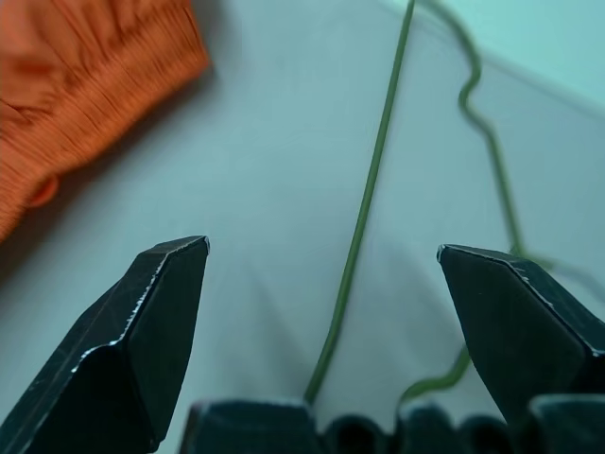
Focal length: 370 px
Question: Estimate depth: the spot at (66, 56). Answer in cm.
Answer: 14.4 cm, roughly.

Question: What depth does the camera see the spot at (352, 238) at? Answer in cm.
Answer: Looks like 14.6 cm.

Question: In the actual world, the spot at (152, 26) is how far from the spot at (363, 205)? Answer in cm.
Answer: Estimated: 11.2 cm.

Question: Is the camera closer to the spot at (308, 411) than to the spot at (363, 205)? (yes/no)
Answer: Yes

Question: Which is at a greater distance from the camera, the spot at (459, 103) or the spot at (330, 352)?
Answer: Looks like the spot at (459, 103).

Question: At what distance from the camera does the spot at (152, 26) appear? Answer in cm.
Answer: Somewhere near 15.2 cm.

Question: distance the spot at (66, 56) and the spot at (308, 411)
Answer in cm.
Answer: They're about 15.5 cm apart.

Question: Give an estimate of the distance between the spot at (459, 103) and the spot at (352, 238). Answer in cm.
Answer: Roughly 8.9 cm.

